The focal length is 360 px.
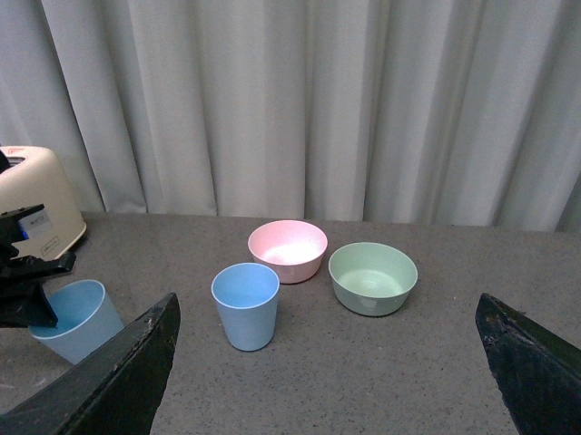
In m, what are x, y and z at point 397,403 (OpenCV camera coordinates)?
(0.109, 0.188, 0.370)

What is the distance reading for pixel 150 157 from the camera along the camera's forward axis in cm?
66.4

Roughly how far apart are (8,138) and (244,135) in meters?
0.43

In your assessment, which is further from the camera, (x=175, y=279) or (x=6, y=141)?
(x=6, y=141)

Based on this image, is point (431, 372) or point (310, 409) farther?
point (431, 372)

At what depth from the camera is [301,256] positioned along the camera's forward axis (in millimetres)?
590

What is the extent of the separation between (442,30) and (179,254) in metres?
0.53

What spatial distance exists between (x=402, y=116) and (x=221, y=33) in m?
0.32

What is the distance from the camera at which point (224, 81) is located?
0.58 meters

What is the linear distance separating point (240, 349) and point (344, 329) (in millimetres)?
132

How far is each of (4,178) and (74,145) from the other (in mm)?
183

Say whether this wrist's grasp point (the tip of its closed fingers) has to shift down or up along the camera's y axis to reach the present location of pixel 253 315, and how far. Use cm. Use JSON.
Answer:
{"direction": "down", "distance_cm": 7.8}

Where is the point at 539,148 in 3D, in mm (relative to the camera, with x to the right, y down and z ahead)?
(436, -130, 629)

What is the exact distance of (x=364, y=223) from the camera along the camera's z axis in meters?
0.69

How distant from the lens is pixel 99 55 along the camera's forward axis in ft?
1.82

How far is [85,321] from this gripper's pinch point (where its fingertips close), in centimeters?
33.2

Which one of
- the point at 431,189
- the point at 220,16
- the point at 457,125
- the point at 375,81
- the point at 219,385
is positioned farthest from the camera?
the point at 431,189

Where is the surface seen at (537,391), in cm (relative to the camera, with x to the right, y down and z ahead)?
(5.4, 3.7, 7.8)

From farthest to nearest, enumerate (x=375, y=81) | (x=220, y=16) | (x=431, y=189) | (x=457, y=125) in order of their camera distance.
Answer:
(x=431, y=189) → (x=457, y=125) → (x=375, y=81) → (x=220, y=16)

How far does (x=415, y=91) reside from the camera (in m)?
0.59

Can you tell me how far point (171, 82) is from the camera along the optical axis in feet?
1.84

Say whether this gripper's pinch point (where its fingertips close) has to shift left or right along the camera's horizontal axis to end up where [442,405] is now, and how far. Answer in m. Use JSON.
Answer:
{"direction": "right", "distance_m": 0.148}

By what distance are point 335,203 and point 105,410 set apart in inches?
25.13

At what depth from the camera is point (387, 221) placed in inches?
28.46

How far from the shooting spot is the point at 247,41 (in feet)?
1.77

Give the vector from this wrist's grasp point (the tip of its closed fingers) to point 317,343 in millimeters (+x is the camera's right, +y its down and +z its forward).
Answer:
(24, 125, 336)

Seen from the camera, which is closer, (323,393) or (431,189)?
(323,393)
